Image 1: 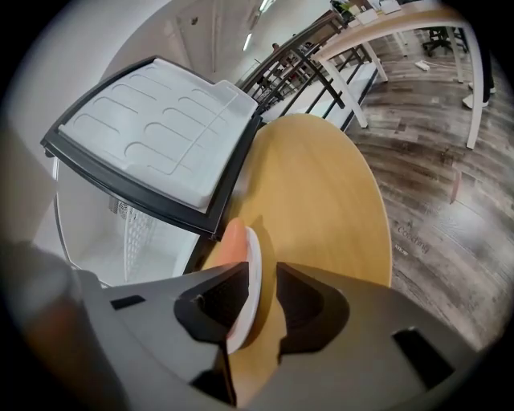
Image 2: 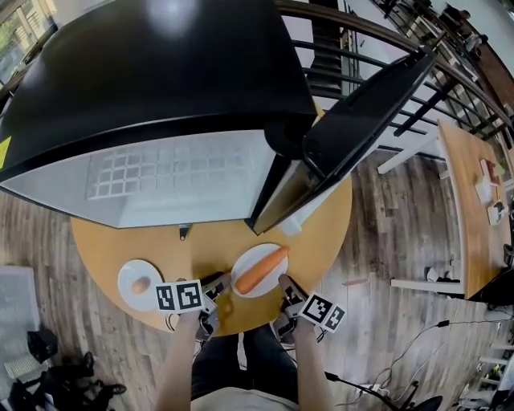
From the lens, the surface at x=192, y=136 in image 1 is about 201mm away.
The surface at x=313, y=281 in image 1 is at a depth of 68mm.
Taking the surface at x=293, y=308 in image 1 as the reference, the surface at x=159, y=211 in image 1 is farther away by 84mm.
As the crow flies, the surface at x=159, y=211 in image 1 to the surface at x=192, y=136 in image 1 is 153mm.
